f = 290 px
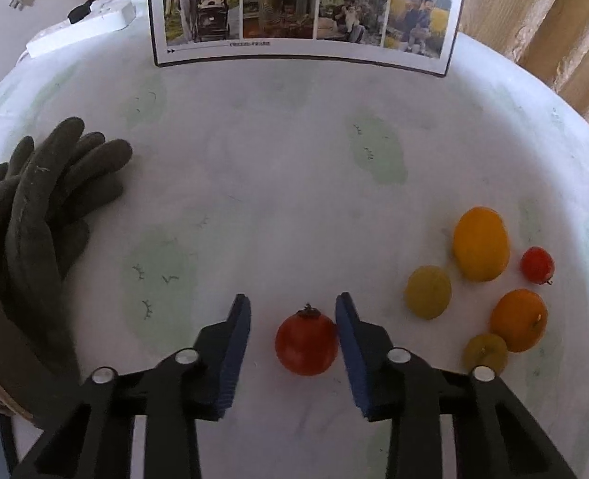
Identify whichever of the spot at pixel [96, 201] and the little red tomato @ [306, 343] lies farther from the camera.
the spot at pixel [96, 201]
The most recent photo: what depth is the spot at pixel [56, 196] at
121 mm
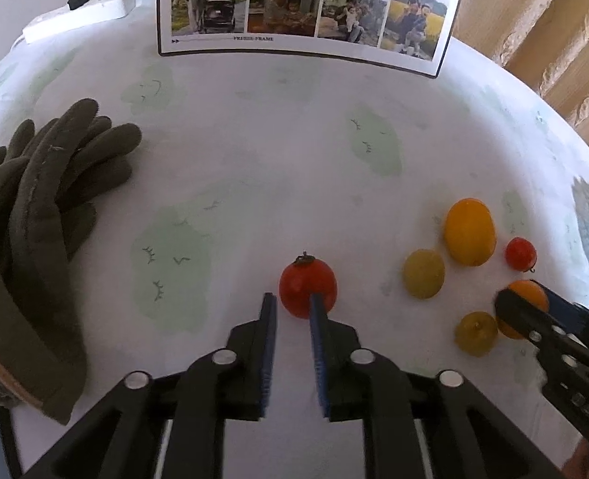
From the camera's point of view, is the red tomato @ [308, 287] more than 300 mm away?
no
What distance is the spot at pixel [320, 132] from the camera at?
197 mm
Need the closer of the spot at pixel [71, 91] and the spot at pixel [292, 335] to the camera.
the spot at pixel [292, 335]
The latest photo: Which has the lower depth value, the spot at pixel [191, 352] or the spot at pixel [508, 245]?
the spot at pixel [191, 352]
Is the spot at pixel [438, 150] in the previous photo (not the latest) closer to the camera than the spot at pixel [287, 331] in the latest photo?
no
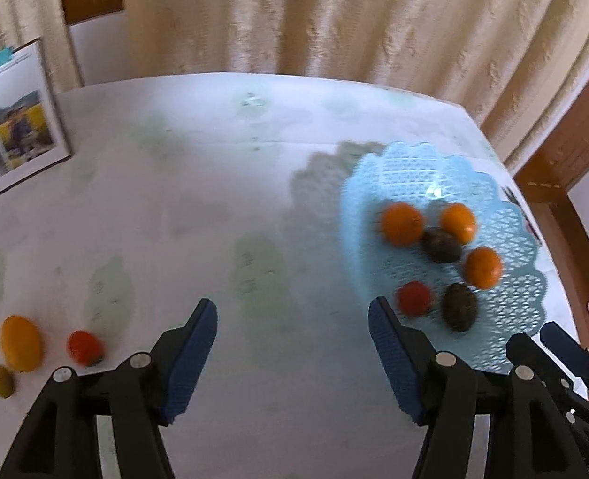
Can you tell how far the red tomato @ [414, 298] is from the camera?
205 mm
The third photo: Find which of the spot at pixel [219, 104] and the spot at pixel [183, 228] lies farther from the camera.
the spot at pixel [219, 104]
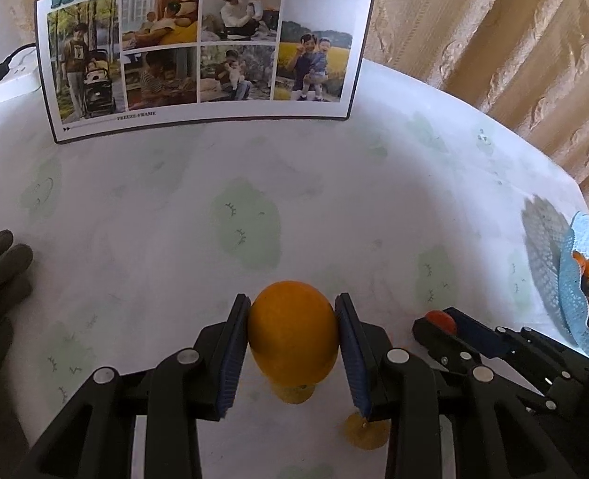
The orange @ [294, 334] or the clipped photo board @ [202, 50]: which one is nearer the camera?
the orange
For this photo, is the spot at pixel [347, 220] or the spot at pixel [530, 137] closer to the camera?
the spot at pixel [347, 220]
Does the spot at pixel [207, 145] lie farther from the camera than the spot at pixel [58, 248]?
yes
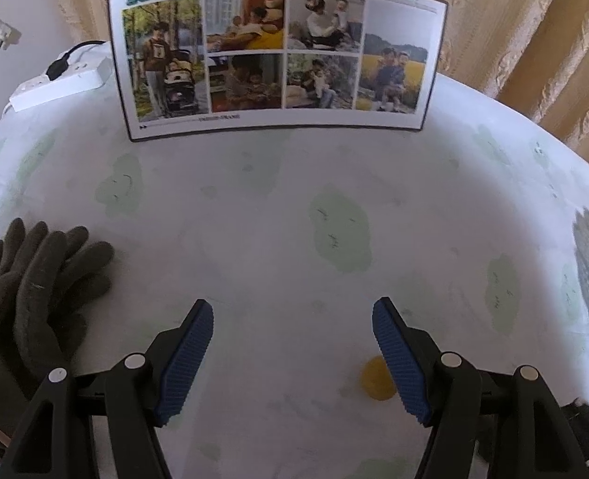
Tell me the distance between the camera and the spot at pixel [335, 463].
137 mm
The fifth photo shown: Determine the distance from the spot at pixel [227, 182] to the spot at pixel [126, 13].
172 mm
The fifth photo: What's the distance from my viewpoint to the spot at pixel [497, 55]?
351 mm
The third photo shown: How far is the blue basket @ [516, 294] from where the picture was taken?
211 mm
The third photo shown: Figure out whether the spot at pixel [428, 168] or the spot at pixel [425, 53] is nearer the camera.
the spot at pixel [428, 168]
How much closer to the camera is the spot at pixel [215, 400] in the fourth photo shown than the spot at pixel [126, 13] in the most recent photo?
80 mm
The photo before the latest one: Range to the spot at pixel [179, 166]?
210 mm
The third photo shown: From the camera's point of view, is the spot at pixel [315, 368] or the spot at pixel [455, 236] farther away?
the spot at pixel [455, 236]
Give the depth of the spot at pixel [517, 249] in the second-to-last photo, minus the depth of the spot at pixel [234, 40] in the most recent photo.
66 mm
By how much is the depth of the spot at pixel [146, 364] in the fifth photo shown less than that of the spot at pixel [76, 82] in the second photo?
112 mm
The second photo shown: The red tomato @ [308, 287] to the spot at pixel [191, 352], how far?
68 mm
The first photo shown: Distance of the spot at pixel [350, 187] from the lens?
174 mm
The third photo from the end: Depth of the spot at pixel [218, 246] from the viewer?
224 mm
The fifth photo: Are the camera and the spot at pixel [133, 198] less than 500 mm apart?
yes
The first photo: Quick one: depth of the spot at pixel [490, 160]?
201 mm
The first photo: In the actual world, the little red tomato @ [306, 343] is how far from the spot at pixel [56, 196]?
154 mm
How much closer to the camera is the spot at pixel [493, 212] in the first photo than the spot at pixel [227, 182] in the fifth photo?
76 mm
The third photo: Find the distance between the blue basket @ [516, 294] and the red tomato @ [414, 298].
120 mm
